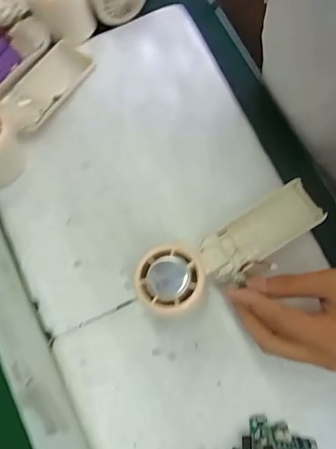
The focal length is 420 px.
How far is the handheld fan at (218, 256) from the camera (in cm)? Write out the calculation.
Edge pixels: (137, 296), (320, 207)
Physical size ≈ 16.6 cm
Size in pixels = √((320 - 137)² + (296 - 207)²) = 203 px
Distance = focal length × physical size / size in pixels = 420 × 16.6 / 203 = 34.3 cm
